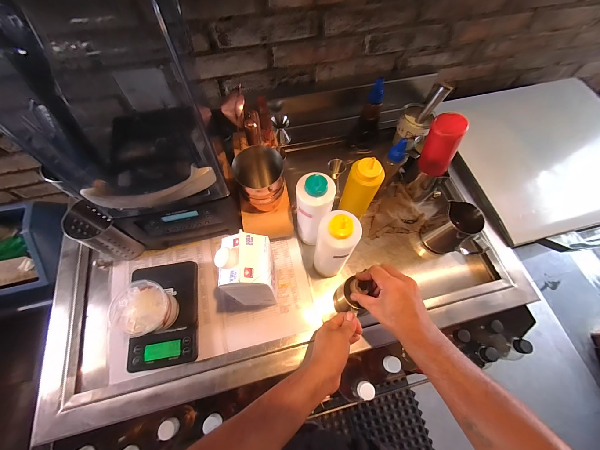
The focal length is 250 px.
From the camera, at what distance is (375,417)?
1167mm

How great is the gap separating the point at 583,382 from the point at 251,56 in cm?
200.9

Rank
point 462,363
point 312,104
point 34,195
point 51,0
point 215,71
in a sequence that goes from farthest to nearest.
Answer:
point 34,195 > point 312,104 > point 215,71 > point 51,0 > point 462,363

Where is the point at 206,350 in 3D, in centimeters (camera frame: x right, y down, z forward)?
(-18.2, 24.4, 49.4)

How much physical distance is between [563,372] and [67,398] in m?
1.933

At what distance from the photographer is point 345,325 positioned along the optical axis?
442 millimetres

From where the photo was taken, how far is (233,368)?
18.77 inches

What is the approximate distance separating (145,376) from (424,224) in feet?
2.192

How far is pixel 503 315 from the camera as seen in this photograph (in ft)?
1.937

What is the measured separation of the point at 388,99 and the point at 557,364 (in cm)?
155.1

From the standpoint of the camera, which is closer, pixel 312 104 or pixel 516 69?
pixel 312 104

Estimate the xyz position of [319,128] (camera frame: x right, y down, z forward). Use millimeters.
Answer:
(56, -274, 722)

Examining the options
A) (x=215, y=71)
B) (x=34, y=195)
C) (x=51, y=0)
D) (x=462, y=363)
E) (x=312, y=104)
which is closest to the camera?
(x=462, y=363)

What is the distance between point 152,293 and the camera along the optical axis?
0.430 metres

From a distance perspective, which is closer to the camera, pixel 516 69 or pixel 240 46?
pixel 240 46

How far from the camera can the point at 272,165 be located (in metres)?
0.467

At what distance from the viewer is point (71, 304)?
52.6 cm

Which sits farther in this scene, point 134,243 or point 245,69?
point 245,69

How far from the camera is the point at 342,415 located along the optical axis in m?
1.179

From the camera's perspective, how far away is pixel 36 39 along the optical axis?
34.2cm

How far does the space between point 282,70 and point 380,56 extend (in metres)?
0.259

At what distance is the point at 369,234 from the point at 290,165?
0.325 m

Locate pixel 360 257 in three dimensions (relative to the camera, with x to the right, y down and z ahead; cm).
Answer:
(14.3, 7.8, 60.0)
